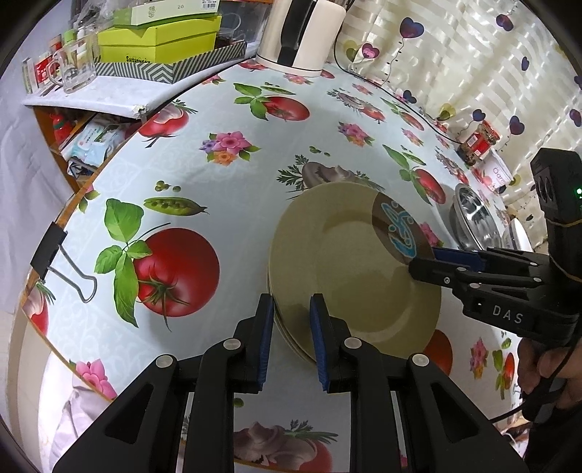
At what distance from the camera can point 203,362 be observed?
64 millimetres

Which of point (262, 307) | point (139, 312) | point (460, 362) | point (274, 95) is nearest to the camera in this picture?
point (262, 307)

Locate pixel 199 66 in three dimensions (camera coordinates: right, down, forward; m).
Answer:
(-0.151, -0.300, 0.265)

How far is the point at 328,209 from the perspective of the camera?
0.154 metres

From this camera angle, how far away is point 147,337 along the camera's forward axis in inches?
4.63

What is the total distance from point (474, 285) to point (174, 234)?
204 mm

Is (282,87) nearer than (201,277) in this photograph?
No

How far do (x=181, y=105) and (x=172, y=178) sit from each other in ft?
0.417

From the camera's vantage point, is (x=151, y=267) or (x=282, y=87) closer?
(x=151, y=267)

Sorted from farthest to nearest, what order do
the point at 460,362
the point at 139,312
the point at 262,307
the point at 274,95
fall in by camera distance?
the point at 274,95 > the point at 460,362 > the point at 139,312 > the point at 262,307

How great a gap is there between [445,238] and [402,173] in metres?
0.106

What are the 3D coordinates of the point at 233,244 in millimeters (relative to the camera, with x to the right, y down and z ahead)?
(-42, 0, 164)

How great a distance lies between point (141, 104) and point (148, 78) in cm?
9.6

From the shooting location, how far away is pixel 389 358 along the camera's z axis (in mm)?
71

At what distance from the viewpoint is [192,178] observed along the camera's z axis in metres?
0.178

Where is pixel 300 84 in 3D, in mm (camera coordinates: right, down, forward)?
(20, -279, 318)

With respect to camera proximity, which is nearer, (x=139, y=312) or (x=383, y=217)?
(x=139, y=312)

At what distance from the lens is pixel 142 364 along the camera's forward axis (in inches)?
4.25

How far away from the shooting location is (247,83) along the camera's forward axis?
27.8 cm

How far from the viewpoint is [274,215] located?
7.24 inches

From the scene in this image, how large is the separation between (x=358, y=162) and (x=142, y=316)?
26.8 cm

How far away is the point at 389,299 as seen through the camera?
0.492 feet

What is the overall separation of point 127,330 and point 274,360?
103 mm
